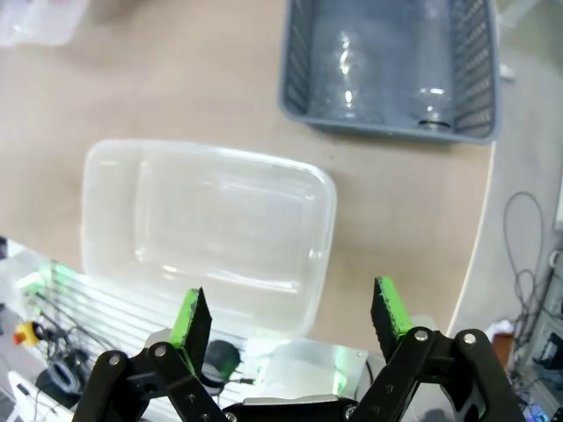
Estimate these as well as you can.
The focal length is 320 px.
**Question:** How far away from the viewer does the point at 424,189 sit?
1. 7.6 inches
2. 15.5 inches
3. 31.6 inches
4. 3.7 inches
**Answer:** 2

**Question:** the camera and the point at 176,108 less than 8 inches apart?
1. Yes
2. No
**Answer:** 2

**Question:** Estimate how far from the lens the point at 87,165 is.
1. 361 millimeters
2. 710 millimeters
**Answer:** 1

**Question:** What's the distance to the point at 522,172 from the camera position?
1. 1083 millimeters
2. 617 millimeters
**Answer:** 1

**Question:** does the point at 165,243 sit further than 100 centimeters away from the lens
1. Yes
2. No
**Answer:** 2

